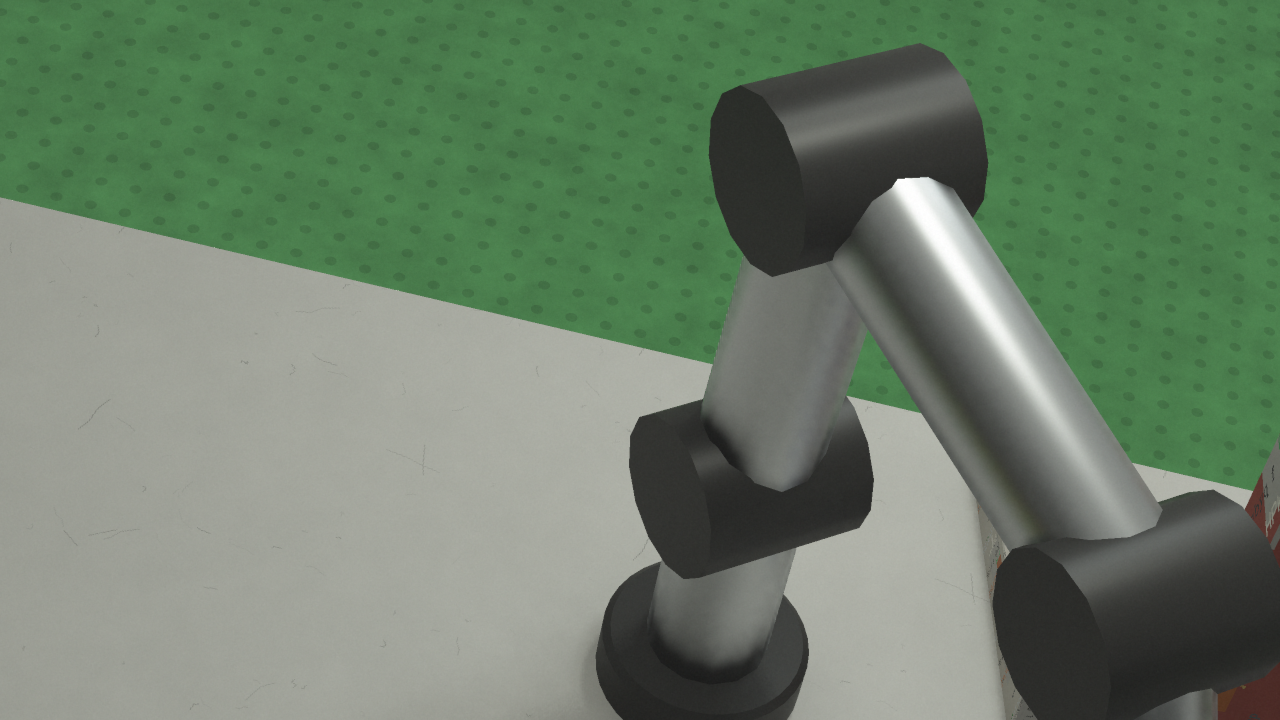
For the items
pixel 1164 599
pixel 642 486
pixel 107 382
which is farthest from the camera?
pixel 107 382

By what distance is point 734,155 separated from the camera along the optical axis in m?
1.297

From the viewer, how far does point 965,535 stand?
5.558 ft

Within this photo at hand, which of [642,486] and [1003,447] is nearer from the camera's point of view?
[1003,447]

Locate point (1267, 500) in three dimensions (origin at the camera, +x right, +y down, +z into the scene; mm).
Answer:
(311, 70, 1433)

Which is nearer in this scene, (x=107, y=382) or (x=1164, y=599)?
(x=1164, y=599)

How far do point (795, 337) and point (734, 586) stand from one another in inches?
7.56

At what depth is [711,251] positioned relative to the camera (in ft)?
9.742

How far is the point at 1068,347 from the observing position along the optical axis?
9.678ft

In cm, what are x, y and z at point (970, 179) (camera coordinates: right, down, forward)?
(14.7, -8.0, 128.6)

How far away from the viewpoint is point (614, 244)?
295.6 cm

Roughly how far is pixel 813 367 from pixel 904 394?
1.520 meters

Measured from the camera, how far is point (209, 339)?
5.618ft

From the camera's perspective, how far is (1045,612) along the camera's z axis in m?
1.232

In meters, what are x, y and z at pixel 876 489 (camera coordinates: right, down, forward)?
(0.140, 0.076, 1.708)

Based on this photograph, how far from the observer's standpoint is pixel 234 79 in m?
3.041

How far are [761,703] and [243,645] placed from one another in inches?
11.08

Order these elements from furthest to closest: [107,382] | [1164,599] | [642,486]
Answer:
1. [107,382]
2. [642,486]
3. [1164,599]

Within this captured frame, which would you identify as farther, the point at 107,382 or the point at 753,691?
the point at 107,382

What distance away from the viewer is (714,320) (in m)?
2.903

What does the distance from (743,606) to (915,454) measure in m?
0.265

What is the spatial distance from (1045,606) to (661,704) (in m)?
0.355

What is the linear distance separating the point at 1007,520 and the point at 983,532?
44.3cm
